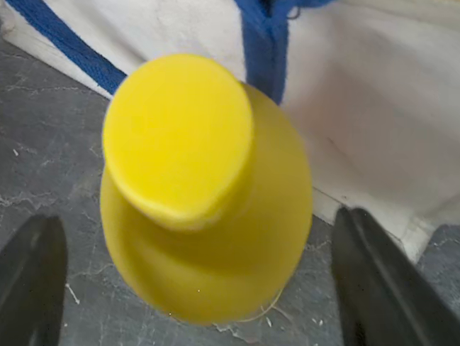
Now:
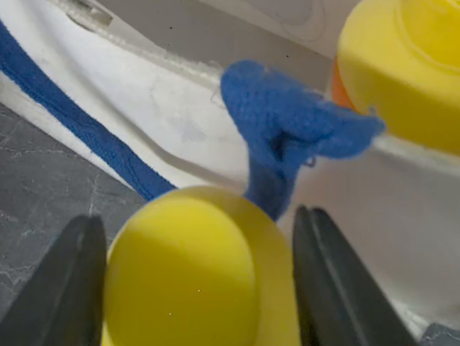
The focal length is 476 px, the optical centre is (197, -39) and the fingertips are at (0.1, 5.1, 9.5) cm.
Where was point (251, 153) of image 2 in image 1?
[242, 14]
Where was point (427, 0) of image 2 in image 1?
out of view
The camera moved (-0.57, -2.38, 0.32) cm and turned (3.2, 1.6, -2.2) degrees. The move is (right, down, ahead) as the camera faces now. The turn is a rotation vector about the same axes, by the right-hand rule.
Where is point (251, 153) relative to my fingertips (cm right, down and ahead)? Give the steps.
In image 1: (242, 14)
Lens distortion: small, but non-square pixels can throw off triangulation
Depth by eye ≈ 11.5 cm
Right of the camera ≈ 1.3 cm
Down from the camera ≈ 4.3 cm
Offset = (right, down, depth) − fingertips = (1.3, 4.3, 11.5) − (0.1, 5.1, 9.5) = (1.2, -0.8, 2.0) cm
Between the fingers? no
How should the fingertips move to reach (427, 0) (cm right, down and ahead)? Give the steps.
In image 1: out of view, so can't triangulate
Depth by eye ≈ 12.1 cm
Right of the camera = (x − centre x) × depth / focal length = (427 − 197) × 12.1 / 476 = 5.8 cm
Down from the camera = (y − centre y) × depth / focal length = (0 − (-39)) × 12.1 / 476 = 1.0 cm
Offset = (right, down, depth) − fingertips = (5.8, 1.0, 12.1) − (0.1, 5.1, 9.5) = (5.7, -4.1, 2.6) cm
Between the fingers? no
